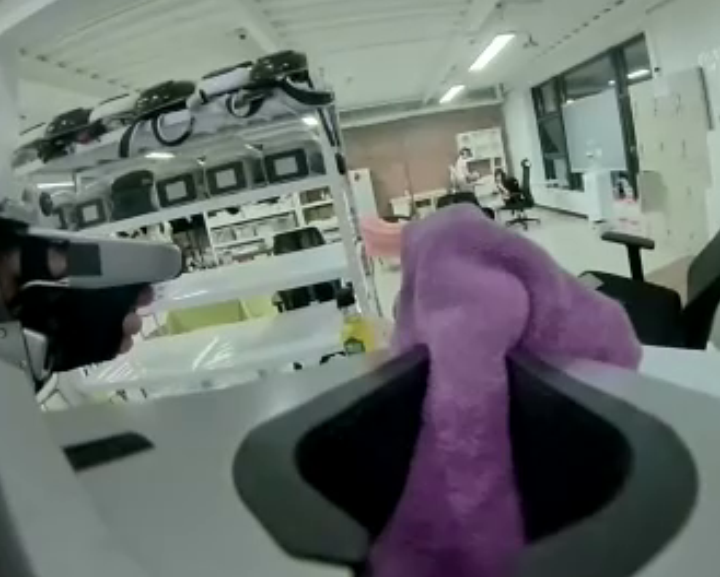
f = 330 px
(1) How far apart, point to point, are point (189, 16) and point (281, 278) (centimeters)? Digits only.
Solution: 227
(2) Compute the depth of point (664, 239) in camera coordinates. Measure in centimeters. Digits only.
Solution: 231
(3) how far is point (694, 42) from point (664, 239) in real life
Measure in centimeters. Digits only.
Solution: 198
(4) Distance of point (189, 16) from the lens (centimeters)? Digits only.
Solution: 206
